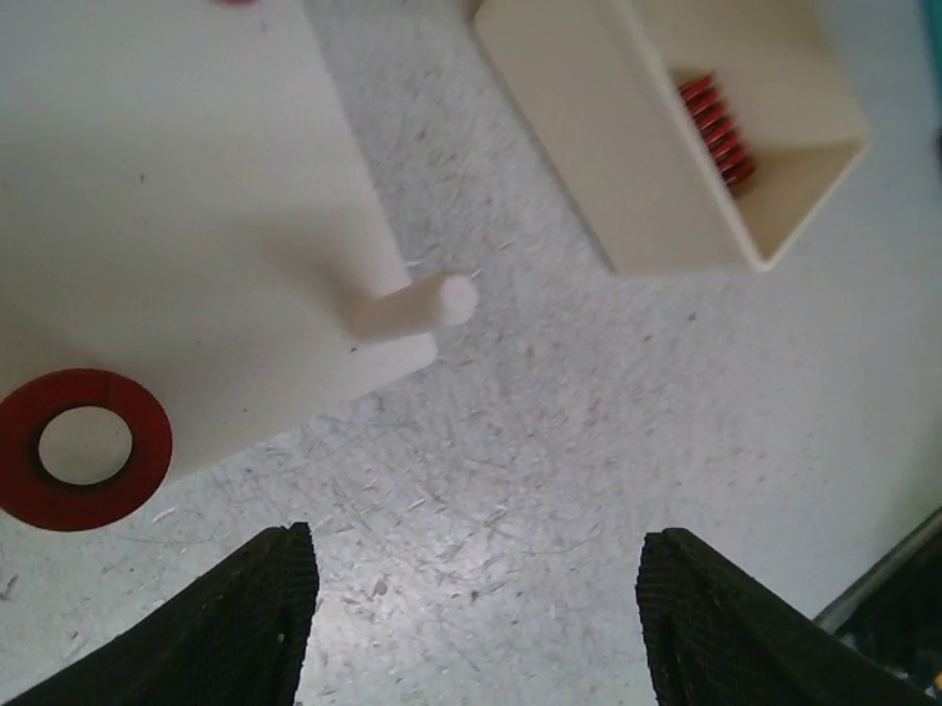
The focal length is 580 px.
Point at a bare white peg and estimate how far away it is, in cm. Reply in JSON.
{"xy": [443, 300], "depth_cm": 13.4}
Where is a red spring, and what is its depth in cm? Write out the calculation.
Position in the image: (708, 109)
Edge pixels: (695, 80), (743, 181)
Span in pixels = sqrt((743 - 695)^2 + (181 - 80)^2) = 112 px
Real span ≈ 5.4 cm
Distance from the camera = focal length * real span / span in pixels = 580 * 5.4 / 112 = 28.0 cm
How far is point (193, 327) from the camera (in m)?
0.161
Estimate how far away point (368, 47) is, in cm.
21.1
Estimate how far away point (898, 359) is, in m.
0.402
